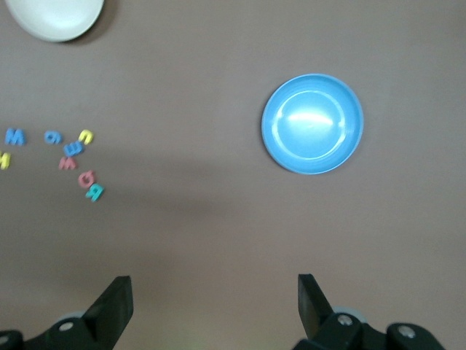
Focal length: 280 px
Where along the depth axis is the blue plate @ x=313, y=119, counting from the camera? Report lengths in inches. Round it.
approximately 23 in

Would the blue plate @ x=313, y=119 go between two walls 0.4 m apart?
yes

